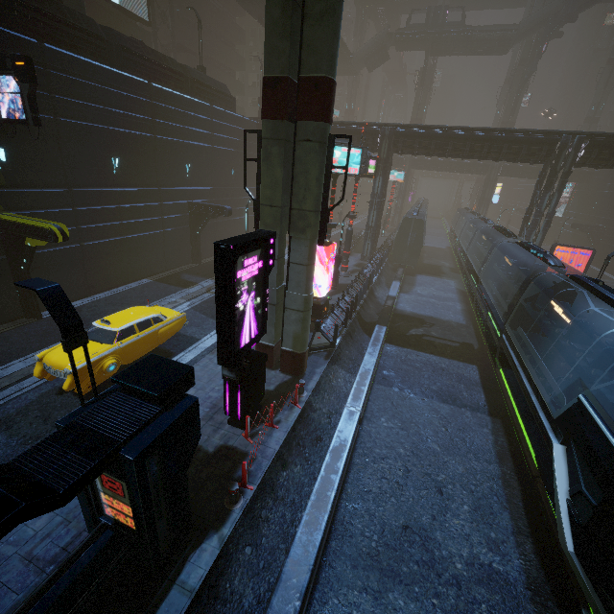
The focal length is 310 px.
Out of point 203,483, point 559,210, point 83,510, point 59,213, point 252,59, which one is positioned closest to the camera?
point 83,510

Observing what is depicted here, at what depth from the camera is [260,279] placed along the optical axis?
29.2 ft

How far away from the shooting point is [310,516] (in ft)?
26.0

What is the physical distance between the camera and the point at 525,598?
289 inches

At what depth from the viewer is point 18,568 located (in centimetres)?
612

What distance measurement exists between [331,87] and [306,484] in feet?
38.4

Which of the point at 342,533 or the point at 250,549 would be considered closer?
the point at 250,549

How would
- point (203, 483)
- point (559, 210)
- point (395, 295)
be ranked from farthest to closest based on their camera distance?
point (559, 210) → point (395, 295) → point (203, 483)

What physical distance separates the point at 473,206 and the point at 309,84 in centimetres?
6860

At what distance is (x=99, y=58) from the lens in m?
16.3

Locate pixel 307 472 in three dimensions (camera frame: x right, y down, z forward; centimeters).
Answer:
(2, 523, 970)

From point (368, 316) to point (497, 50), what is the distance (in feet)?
182

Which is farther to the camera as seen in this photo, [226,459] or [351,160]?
[351,160]

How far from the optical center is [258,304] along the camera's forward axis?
30.0 ft

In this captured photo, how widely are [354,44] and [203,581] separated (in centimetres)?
8773

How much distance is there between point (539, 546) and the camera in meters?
8.44

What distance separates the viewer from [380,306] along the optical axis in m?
23.2

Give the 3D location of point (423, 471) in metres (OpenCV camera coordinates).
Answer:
(3.92, 5.53, 10.31)

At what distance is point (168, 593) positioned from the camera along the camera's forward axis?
19.6ft

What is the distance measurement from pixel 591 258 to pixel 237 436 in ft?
80.9

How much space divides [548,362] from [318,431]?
8710mm

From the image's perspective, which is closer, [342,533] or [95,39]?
[342,533]

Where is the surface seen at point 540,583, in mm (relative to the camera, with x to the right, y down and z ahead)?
(5805, 6878, 7629)
